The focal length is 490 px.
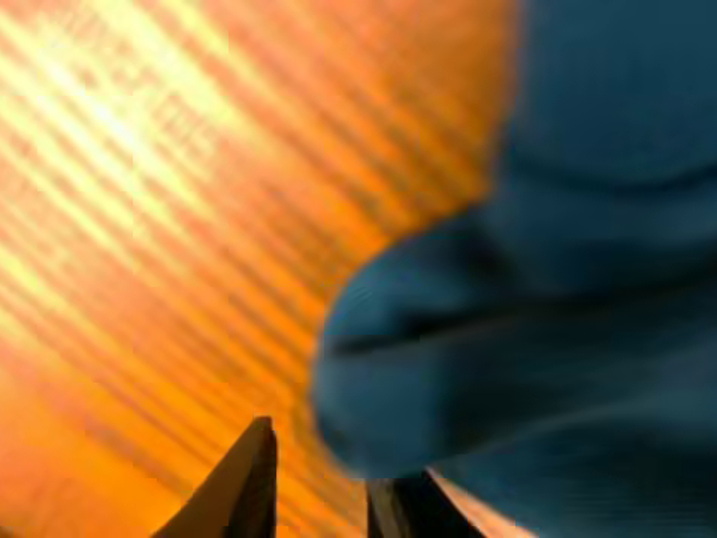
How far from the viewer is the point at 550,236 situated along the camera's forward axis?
72 millimetres

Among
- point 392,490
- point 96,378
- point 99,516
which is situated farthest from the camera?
point 99,516

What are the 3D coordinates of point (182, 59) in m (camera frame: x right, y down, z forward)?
(-0.027, -0.033, 0.074)

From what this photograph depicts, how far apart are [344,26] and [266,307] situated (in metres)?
0.052

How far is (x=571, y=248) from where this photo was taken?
0.073 m

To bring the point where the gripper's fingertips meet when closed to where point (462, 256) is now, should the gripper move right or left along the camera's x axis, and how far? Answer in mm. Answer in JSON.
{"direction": "right", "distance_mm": 24}

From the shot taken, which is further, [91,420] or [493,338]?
[91,420]

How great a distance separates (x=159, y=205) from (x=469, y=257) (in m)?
0.056

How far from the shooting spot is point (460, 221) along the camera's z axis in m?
0.078

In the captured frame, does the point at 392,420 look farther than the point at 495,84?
Yes

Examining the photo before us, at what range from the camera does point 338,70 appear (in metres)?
0.071

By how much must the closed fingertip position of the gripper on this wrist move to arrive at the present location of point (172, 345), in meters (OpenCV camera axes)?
(-0.034, -0.017, 0.010)

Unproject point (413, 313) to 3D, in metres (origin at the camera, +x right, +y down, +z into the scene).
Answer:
(0.009, 0.008, 0.084)

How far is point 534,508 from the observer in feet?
0.323

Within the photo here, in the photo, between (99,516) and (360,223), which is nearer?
(360,223)

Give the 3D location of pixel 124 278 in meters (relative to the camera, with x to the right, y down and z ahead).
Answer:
(-0.049, 0.002, 0.098)

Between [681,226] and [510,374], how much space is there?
33 mm

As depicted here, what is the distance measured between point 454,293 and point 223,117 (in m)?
0.047

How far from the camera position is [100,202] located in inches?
3.52

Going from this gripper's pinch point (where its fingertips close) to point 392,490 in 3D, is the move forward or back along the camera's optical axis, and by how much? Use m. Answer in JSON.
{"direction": "back", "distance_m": 0.027}

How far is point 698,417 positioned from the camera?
85 millimetres

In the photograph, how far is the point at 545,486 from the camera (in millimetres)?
96

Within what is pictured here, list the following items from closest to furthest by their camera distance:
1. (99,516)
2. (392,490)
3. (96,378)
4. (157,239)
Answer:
(392,490)
(157,239)
(96,378)
(99,516)

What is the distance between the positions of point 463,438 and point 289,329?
3.9cm

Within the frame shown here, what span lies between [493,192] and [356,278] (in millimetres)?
28

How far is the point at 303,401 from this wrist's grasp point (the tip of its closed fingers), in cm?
1.3

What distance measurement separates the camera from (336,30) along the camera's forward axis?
68mm
